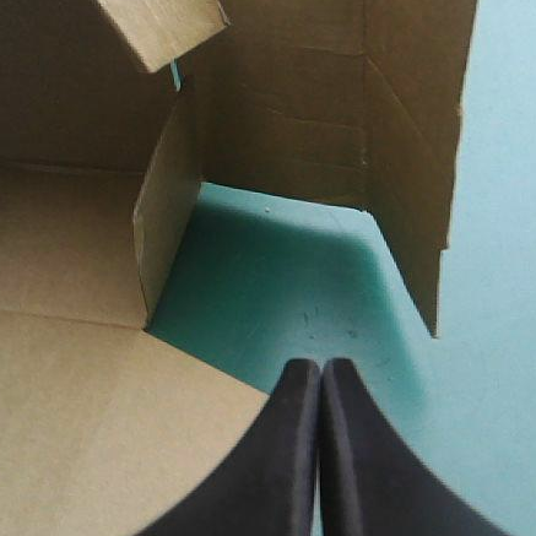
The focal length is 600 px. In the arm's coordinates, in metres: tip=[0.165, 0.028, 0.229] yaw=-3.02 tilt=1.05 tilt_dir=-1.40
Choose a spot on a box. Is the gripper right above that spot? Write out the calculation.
Box: at (70, 424)
Where the gripper would land: below the image
Error right in the image ≈ -0.119 m
Error up in the image ≈ 0.056 m
Image right, in the arm's axes = (cos(yaw), sin(yaw)) = (cos(-3.02), sin(-3.02)) = (-0.993, -0.121)
Image up, in the arm's axes = (-sin(yaw), cos(yaw)) = (0.121, -0.993)
Move = error right × image right + error up × image up = -0.119 × (-0.993, -0.121) + 0.056 × (0.121, -0.993) = (0.125, -0.041) m
Target = tip + move = (0.165, 0.028) + (0.125, -0.041) = (0.290, -0.013) m
Length of the move = √(0.125² + (-0.041)²) = 0.132 m
Lined up (within 0.02 m)? 0.132 ≥ 0.02, so no
